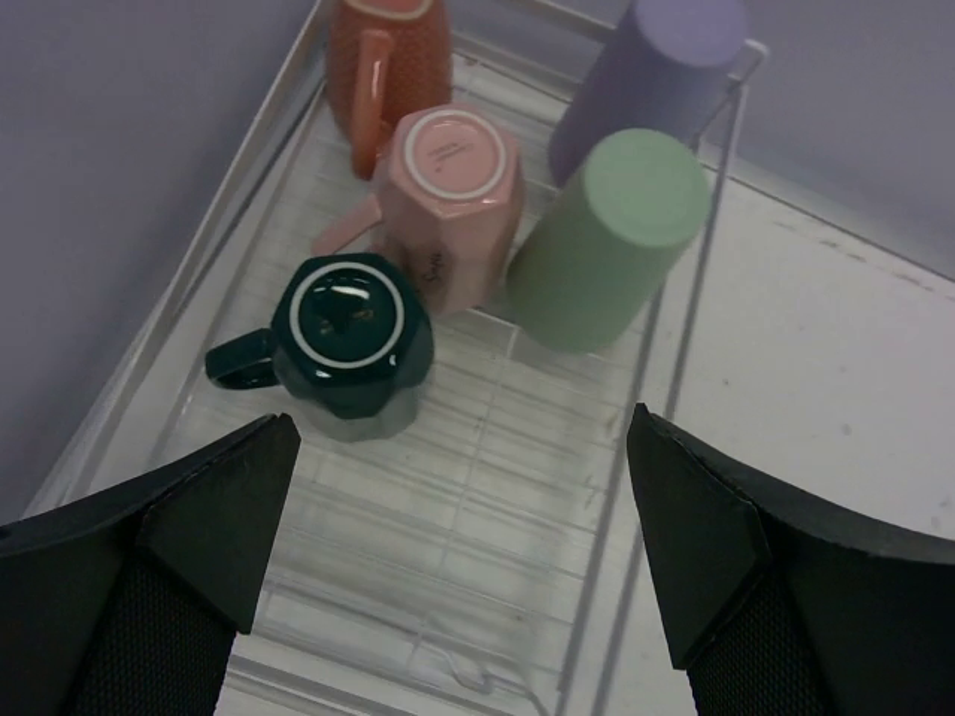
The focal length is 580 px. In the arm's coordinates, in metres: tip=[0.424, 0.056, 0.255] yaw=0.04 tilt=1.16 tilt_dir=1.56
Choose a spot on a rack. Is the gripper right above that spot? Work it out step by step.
Rack: at (449, 494)
Where the gripper would land: (424, 515)
Offset right in the image: about 0.016 m
Offset up in the image: about 0.014 m
Image right, in the arm's axes = (cos(yaw), sin(yaw)) = (cos(0.04), sin(0.04)) = (0.999, 0.040)
Image up, in the arm's axes = (-sin(yaw), cos(yaw)) = (-0.040, 0.999)
Move = offset right * image right + offset up * image up = 0.016 * (0.999, 0.040) + 0.014 * (-0.040, 0.999) = (0.015, 0.015) m
New position = tip + move = (0.424, 0.056) + (0.015, 0.015) = (0.439, 0.071) m
Distance to move = sqrt(0.015^2 + 0.015^2) = 0.021 m
Lined up (within 0.02 m)? 0.021 >= 0.02, so no
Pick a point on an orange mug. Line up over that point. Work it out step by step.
Orange mug: at (390, 67)
Where the gripper would land: (424, 515)
Offset right in the image: about -0.031 m
Offset up in the image: about 0.226 m
Image right, in the arm's axes = (cos(yaw), sin(yaw)) = (cos(0.04), sin(0.04)) = (0.999, 0.040)
Image up, in the arm's axes = (-sin(yaw), cos(yaw)) = (-0.040, 0.999)
Move = offset right * image right + offset up * image up = -0.031 * (0.999, 0.040) + 0.226 * (-0.040, 0.999) = (-0.040, 0.225) m
New position = tip + move = (0.424, 0.056) + (-0.040, 0.225) = (0.384, 0.281) m
Distance to move = sqrt((-0.040)^2 + 0.225^2) = 0.229 m
Lined up before the move (within 0.02 m)? 0.229 >= 0.02, so no
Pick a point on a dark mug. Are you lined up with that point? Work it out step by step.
Dark mug: at (351, 343)
Where the gripper would land: (424, 515)
Offset right in the image: about -0.038 m
Offset up in the image: about 0.060 m
Image right, in the arm's axes = (cos(yaw), sin(yaw)) = (cos(0.04), sin(0.04)) = (0.999, 0.040)
Image up, in the arm's axes = (-sin(yaw), cos(yaw)) = (-0.040, 0.999)
Move = offset right * image right + offset up * image up = -0.038 * (0.999, 0.040) + 0.060 * (-0.040, 0.999) = (-0.040, 0.058) m
New position = tip + move = (0.424, 0.056) + (-0.040, 0.058) = (0.384, 0.114) m
Distance to move = sqrt((-0.040)^2 + 0.058^2) = 0.070 m
Lined up (within 0.02 m)? 0.070 >= 0.02, so no
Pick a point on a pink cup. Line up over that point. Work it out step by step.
Pink cup: at (449, 185)
Where the gripper would land: (424, 515)
Offset right in the image: about 0.001 m
Offset up in the image: about 0.136 m
Image right, in the arm's axes = (cos(yaw), sin(yaw)) = (cos(0.04), sin(0.04)) = (0.999, 0.040)
Image up, in the arm's axes = (-sin(yaw), cos(yaw)) = (-0.040, 0.999)
Move = offset right * image right + offset up * image up = 0.001 * (0.999, 0.040) + 0.136 * (-0.040, 0.999) = (-0.004, 0.136) m
New position = tip + move = (0.424, 0.056) + (-0.004, 0.136) = (0.420, 0.192) m
Distance to move = sqrt((-0.004)^2 + 0.136^2) = 0.136 m
Lined up before the move (within 0.02 m)? 0.136 >= 0.02, so no
